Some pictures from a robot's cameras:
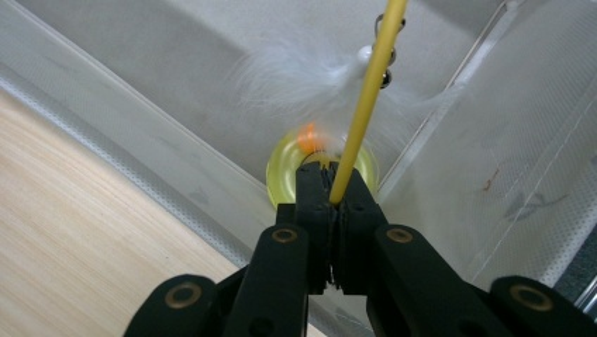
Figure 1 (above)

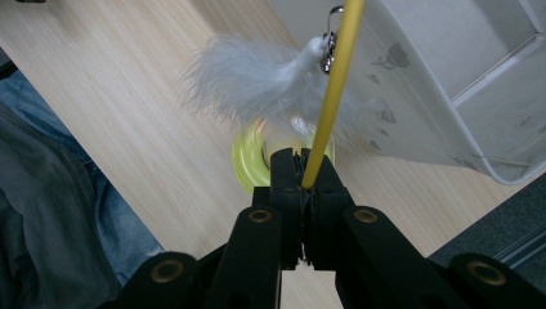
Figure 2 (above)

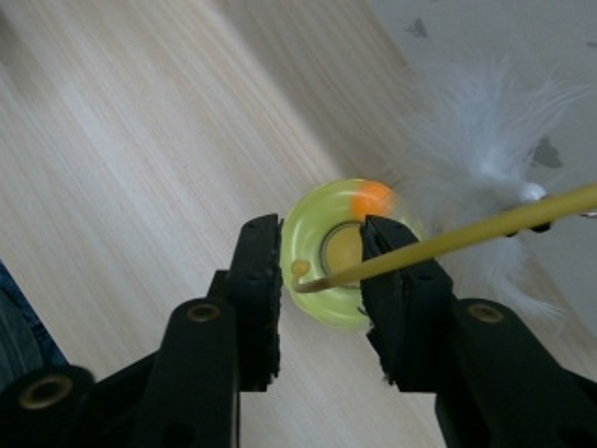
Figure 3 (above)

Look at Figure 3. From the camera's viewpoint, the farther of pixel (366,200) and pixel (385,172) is pixel (385,172).
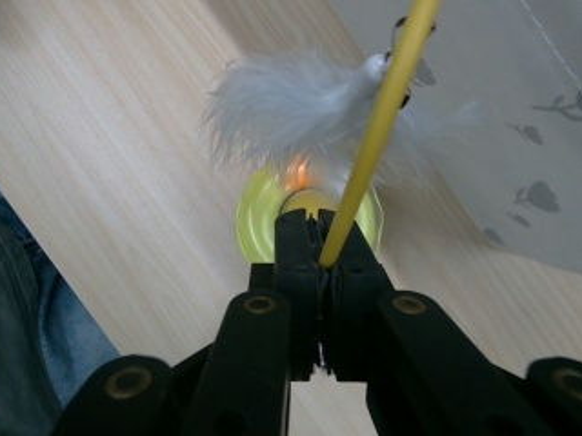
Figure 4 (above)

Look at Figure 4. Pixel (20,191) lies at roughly 331 mm from the camera.
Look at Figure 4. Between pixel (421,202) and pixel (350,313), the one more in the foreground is pixel (350,313).
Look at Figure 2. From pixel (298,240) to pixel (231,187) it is 306 mm.
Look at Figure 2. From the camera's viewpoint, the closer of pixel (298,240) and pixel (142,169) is pixel (298,240).
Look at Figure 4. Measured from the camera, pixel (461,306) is 339 mm away.
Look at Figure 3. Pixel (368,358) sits 281 mm from the camera.
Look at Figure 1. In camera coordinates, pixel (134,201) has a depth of 300 mm.
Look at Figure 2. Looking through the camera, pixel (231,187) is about 385 mm away.
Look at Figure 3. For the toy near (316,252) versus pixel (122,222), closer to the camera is the toy near (316,252).
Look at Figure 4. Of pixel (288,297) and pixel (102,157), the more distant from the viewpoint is pixel (102,157).
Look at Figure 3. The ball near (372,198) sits 231 mm from the camera.
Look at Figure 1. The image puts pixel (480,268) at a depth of 114 mm.
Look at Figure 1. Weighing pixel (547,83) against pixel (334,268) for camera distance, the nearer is pixel (334,268).
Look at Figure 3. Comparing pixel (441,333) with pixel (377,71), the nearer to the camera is pixel (441,333).
